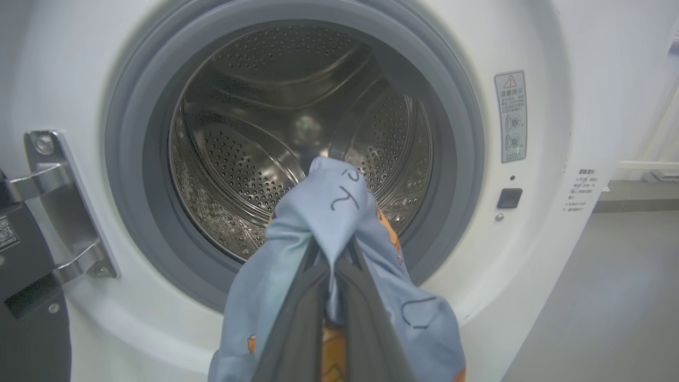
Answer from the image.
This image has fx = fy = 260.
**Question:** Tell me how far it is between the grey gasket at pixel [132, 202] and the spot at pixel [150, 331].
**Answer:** About 14.4 centimeters apart.

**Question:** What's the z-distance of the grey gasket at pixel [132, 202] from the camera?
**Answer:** Looks like 20.6 centimeters.

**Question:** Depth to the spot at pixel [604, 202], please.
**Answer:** It's 108.5 centimeters away.

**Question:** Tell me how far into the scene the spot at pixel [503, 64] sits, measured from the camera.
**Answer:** I'd say 19.2 centimeters.

